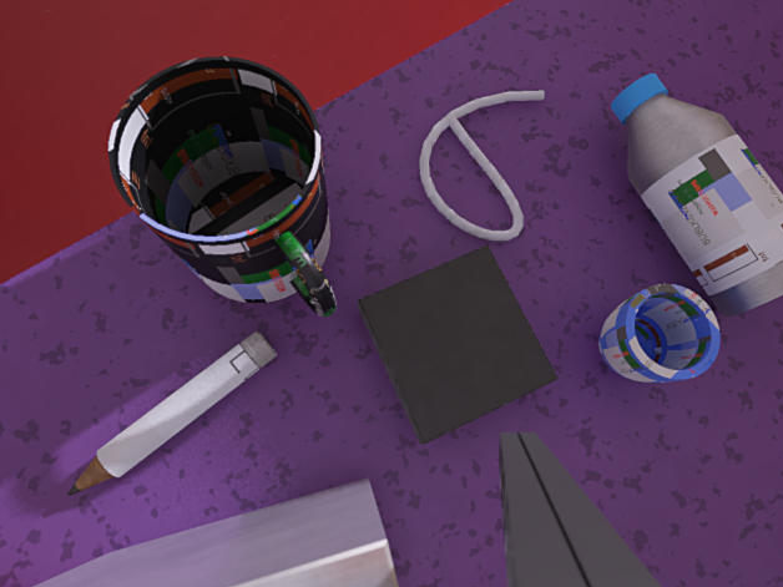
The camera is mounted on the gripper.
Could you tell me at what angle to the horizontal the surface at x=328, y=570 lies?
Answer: about 1°
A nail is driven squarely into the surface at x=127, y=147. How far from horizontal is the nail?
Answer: about 0°
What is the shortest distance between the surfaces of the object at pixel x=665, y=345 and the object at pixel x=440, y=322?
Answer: about 33 millimeters
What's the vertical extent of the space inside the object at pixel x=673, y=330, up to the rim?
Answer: about 46 millimeters
